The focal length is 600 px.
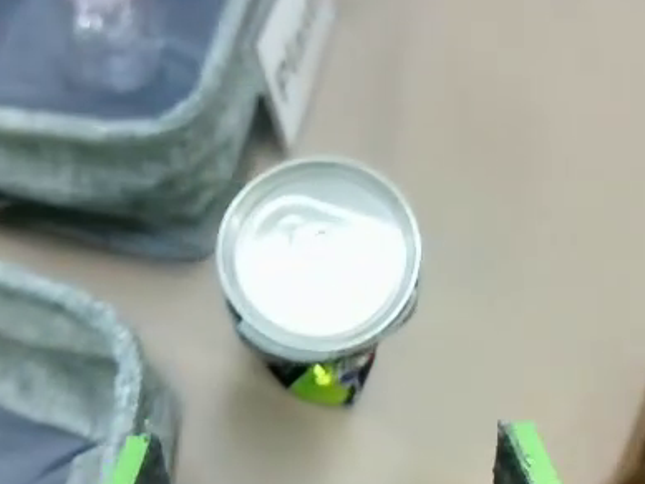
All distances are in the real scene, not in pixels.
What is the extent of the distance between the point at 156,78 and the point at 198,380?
166mm

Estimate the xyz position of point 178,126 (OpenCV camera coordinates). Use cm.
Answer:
(-4.8, -3.9, 19.7)

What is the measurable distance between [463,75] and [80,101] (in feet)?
0.743

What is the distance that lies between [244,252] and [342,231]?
26 millimetres

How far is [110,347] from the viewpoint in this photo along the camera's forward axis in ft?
0.605

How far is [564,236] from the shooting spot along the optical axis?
1.051 feet

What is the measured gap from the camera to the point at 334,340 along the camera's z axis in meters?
0.149

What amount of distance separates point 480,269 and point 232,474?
15.8 cm

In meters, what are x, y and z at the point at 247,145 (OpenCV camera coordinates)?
(-0.039, -0.051, 0.312)

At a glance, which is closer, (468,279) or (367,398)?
(367,398)

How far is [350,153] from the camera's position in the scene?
322 mm

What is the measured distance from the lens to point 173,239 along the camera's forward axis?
0.277m

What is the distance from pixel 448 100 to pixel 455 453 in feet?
0.664

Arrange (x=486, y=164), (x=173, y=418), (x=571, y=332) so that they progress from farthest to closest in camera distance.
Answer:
(x=486, y=164), (x=571, y=332), (x=173, y=418)

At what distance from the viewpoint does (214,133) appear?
22.1cm

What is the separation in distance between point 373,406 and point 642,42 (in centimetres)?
36.2

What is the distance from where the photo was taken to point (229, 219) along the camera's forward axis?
0.159m

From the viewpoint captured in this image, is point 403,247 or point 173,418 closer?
point 403,247

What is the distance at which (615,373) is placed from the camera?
288 mm

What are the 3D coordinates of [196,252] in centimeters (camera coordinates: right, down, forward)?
(-5.9, 0.5, 28.1)

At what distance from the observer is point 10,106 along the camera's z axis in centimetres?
29.8

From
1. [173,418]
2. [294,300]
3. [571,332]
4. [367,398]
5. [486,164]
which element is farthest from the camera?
[486,164]
